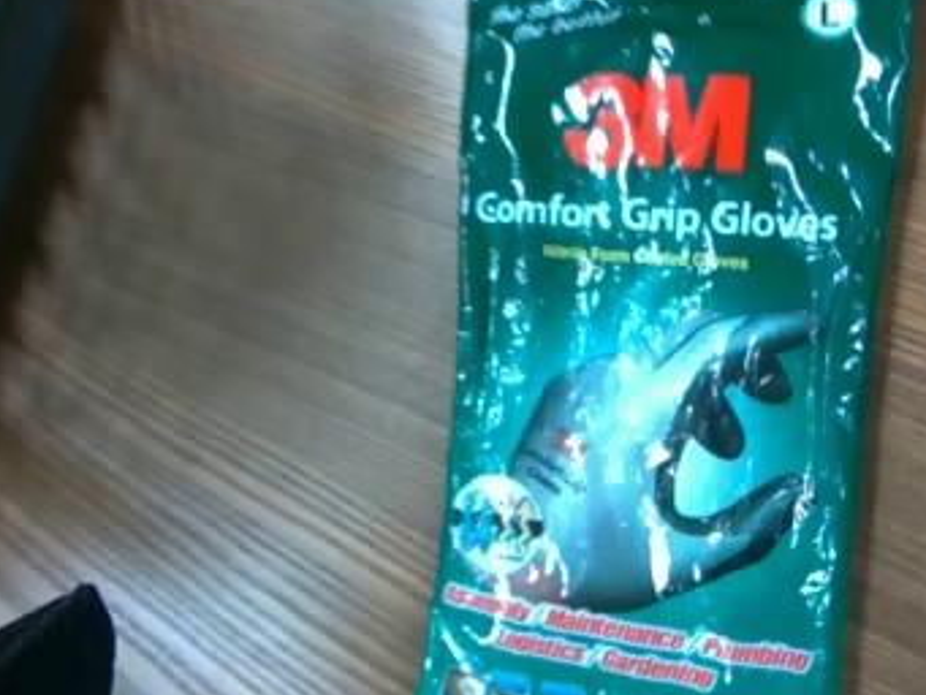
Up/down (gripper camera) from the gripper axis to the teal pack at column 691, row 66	up
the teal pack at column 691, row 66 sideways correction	4.6 centimetres to the right
